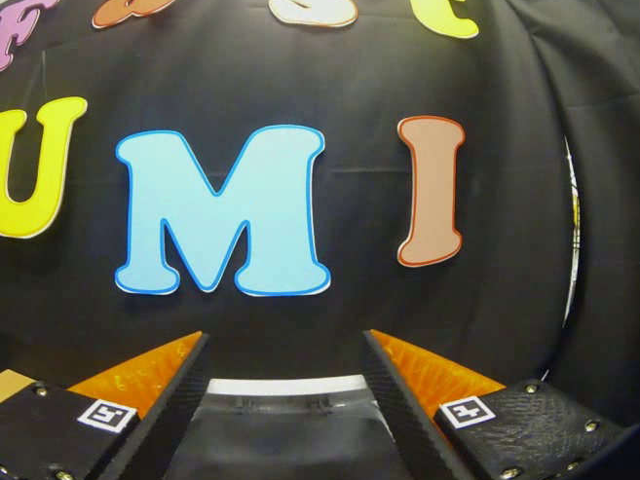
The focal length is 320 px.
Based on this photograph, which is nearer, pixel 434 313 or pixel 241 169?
pixel 241 169

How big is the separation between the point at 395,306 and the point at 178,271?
0.390 m

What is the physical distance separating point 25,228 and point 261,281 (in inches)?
17.83

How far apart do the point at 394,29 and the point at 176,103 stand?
471 millimetres

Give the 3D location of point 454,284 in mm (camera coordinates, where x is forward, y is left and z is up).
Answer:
(597, -279, -111)

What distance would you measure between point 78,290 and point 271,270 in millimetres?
357

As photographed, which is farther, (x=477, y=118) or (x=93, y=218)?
(x=477, y=118)

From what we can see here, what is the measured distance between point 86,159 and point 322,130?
417 millimetres

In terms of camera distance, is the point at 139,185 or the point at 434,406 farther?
the point at 139,185

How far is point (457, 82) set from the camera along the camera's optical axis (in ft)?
1.715

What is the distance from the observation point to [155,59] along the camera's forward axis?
0.411 meters

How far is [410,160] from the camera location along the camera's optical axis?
0.514m

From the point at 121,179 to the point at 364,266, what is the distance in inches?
17.38

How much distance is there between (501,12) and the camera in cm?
52.7

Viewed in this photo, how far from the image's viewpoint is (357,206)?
0.500 metres

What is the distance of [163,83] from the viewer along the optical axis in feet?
1.378

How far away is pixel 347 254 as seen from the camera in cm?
50.9

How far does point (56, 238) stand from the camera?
0.402 m

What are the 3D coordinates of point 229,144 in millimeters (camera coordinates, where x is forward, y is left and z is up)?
(451, 141, 169)

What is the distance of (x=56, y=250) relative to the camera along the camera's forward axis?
1.324ft

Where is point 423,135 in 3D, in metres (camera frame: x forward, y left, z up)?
(0.513, -0.193, 0.207)
